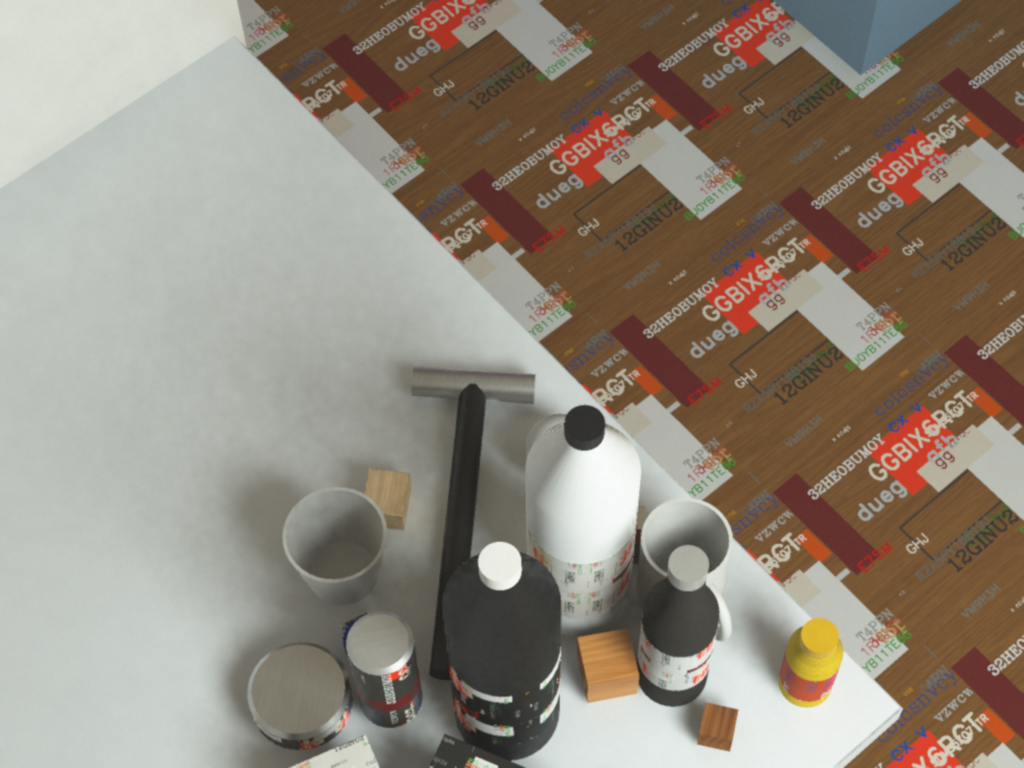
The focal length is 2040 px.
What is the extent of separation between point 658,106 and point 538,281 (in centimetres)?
33.8

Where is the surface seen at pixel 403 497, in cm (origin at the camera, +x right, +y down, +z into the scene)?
(-9.4, 9.8, 176.4)

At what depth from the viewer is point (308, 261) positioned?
1.92m

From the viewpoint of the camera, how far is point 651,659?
5.352ft

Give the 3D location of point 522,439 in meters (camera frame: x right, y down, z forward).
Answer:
(0.009, 0.050, 1.824)

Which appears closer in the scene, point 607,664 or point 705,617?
point 705,617

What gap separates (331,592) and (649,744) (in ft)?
0.96

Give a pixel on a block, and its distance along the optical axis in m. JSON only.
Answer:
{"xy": [390, 495], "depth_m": 1.765}

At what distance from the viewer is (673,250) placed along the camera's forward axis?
279.2cm

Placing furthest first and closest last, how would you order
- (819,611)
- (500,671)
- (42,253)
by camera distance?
(819,611)
(42,253)
(500,671)

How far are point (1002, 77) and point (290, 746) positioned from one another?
169.7 centimetres

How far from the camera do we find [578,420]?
148.2 centimetres

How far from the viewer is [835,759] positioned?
1679 mm

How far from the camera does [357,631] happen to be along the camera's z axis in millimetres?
1596

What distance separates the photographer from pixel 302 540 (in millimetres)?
1734

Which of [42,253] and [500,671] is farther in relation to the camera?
[42,253]

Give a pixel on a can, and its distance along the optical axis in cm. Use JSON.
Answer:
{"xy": [385, 669], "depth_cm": 158.1}

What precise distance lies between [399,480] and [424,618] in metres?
0.12

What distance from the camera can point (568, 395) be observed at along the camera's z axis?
6.052 ft
